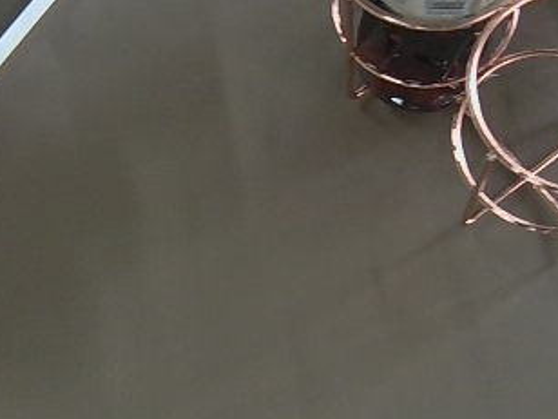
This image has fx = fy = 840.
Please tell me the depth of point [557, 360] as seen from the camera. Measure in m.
0.401 m.

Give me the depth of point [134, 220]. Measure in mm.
439 mm.

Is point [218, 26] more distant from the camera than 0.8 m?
No.

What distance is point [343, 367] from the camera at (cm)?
41.0 cm.

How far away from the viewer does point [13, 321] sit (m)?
0.431 m.

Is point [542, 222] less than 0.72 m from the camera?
Yes.

